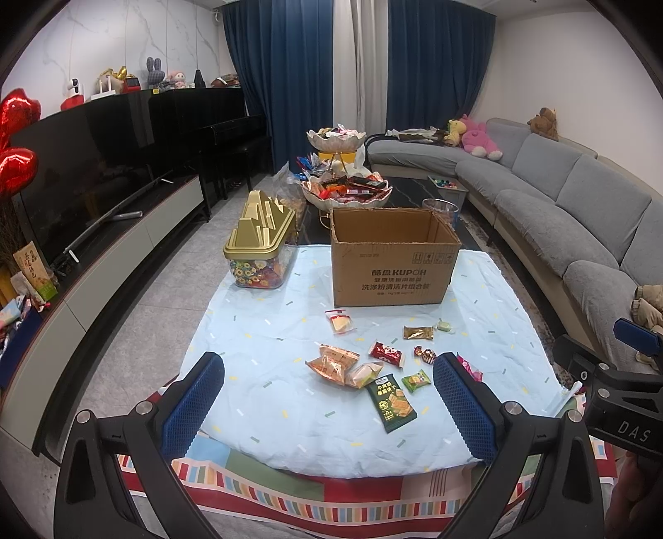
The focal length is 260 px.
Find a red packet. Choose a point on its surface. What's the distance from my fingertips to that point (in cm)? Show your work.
Where the fingertips would meet: at (328, 348), depth: about 13.1 cm
Red packet: at (385, 353), depth: about 40.6 cm
Ahead = object depth - fingertip depth = 40.6 - 13.1 = 27.5 cm
Right of the fingertips: about 9.5 cm
Down from the fingertips: about 8.5 cm
Total distance = sqrt(ahead^2 + right^2 + down^2) = sqrt(27.5^2 + 9.5^2 + 8.5^2) = 30.3 cm
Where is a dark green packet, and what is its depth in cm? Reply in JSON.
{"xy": [393, 403], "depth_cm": 34.1}
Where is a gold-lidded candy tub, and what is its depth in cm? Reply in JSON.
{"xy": [261, 248], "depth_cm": 49.9}
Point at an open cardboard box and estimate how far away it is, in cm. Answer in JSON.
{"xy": [394, 259], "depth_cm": 43.5}
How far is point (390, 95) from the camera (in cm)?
215.2
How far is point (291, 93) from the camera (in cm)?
211.0
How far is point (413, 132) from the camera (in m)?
2.044
